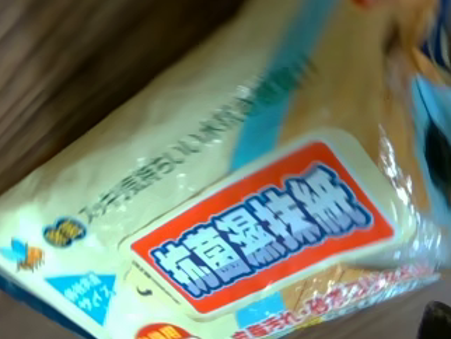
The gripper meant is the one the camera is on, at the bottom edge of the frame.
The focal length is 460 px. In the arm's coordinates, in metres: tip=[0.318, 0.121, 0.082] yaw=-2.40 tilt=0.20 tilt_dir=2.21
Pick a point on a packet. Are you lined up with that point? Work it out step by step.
Packet: pixel (306, 175)
Going straight down, the gripper lands at: (199, 169)
Gap right in the picture ≈ 0.031 m
Gap up in the picture ≈ 0.003 m
Picture right, in the arm's axes = (cos(yaw), sin(yaw)) = (cos(-2.40), sin(-2.40)) = (-0.737, -0.675)
Picture up, in the arm's axes = (-sin(yaw), cos(yaw)) = (0.675, -0.737)
Move = gap right × picture right + gap up × picture up = 0.031 × (-0.737, -0.675) + 0.003 × (0.675, -0.737) = (-0.021, -0.023) m
New position = tip + move = (0.318, 0.121) + (-0.021, -0.023) = (0.297, 0.098) m
Distance to move = √((-0.021)² + (-0.023)²) = 0.031 m
Lined up (within 0.02 m)? 0.031 ≥ 0.02, so no
